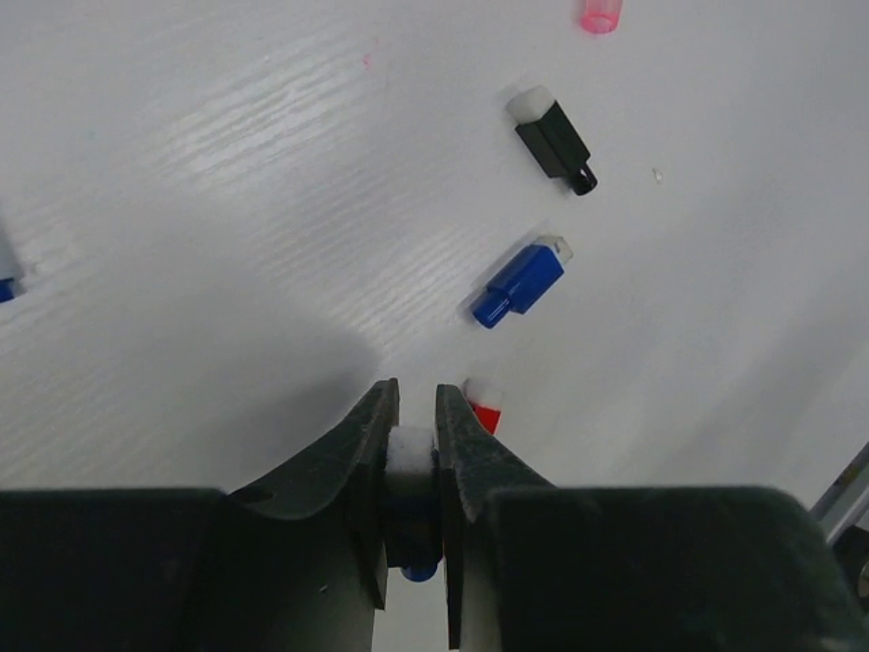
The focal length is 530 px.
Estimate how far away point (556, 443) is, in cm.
21.3
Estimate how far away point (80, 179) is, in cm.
12.6
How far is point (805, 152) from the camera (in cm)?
25.4
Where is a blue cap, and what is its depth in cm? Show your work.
Pixel: (490, 309)
Edges: (478, 320), (504, 294)
Size in pixels = sqrt((504 - 478)**2 + (320 - 294)**2) = 37 px
Physical size ~ 1.2 cm
Distance = focal length * physical size / size in pixels = 530 * 1.2 / 37 = 17.2 cm
